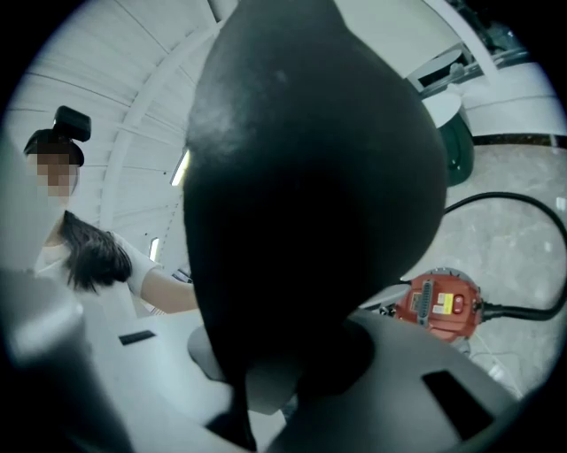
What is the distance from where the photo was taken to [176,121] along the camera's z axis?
53.45 inches

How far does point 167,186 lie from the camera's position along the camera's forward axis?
6.666 feet
